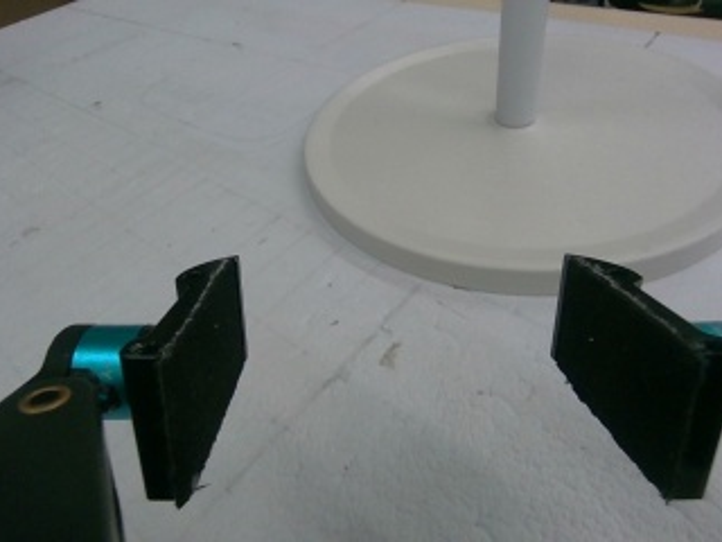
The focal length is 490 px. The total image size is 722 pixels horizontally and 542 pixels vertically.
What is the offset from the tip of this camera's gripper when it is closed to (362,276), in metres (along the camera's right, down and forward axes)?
(-0.006, -0.004, 0.080)

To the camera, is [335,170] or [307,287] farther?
[335,170]

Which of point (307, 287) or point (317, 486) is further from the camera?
point (307, 287)

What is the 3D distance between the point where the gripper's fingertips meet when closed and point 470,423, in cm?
5.7

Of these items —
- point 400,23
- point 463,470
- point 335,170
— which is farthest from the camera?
point 400,23

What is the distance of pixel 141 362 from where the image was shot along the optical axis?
0.213 ft

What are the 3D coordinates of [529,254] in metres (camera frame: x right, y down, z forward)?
(0.059, -0.006, 0.175)

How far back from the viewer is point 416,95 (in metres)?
0.269

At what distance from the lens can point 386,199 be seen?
207mm

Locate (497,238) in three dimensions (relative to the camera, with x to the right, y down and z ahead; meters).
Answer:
(0.050, -0.012, 0.182)

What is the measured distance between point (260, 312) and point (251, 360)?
0.85 inches

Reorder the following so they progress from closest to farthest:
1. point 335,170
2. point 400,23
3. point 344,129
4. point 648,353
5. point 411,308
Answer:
point 648,353, point 411,308, point 335,170, point 344,129, point 400,23

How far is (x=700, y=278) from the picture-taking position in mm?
173

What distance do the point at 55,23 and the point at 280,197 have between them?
0.460 meters

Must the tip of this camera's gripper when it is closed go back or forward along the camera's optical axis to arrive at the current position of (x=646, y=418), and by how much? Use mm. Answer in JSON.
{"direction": "back", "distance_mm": 36}

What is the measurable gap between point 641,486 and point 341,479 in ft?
0.259

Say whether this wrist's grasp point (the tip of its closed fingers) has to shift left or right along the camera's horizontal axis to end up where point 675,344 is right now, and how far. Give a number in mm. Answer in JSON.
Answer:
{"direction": "right", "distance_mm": 39}

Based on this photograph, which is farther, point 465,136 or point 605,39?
point 605,39

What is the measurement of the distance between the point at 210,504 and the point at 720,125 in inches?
9.83

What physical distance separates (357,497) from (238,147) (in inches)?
8.09

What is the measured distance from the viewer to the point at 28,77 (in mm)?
407

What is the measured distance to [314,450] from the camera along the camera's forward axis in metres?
0.145

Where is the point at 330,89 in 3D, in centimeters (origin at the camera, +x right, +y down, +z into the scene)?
(-2.0, -11.6, 31.4)

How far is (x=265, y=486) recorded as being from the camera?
13.9cm

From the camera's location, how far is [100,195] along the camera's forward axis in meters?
0.258

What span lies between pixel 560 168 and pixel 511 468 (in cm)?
12.9

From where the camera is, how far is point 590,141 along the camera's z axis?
0.717ft
